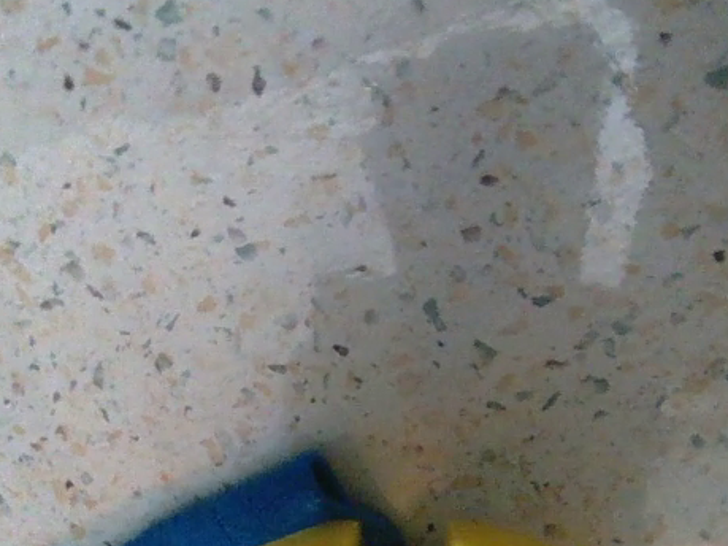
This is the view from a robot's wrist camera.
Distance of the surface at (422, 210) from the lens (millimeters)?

Approximately 81 millimeters.

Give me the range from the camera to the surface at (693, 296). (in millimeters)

Approximately 77 millimeters.

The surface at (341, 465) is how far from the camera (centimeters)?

Approximately 9.2 centimeters.

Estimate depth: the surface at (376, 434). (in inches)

Approximately 3.5 inches.

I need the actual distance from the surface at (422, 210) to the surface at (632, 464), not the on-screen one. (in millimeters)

Approximately 46 millimeters.

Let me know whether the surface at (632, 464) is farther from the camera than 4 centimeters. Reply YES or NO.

YES.

